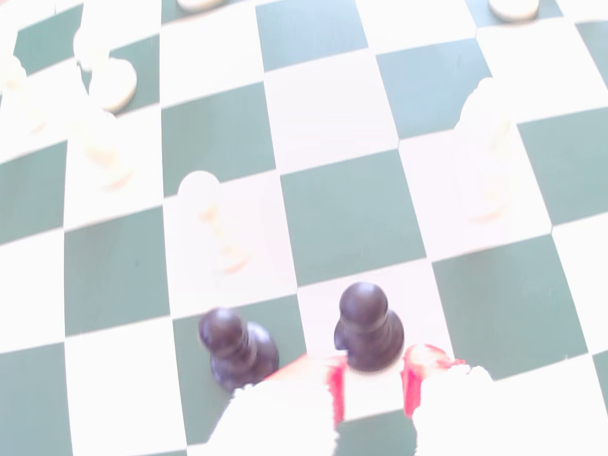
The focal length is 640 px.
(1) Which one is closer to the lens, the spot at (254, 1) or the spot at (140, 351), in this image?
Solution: the spot at (140, 351)
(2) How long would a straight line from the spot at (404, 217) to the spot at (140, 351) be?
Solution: around 3.4 inches
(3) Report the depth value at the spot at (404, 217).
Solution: around 7.1 inches
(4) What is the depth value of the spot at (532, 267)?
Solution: around 6.6 inches
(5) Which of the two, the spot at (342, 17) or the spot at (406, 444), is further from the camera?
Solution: the spot at (342, 17)
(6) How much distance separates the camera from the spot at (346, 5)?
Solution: around 8.6 inches
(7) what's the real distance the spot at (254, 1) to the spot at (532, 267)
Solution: around 5.5 inches
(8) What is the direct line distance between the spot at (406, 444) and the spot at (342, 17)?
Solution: around 5.8 inches
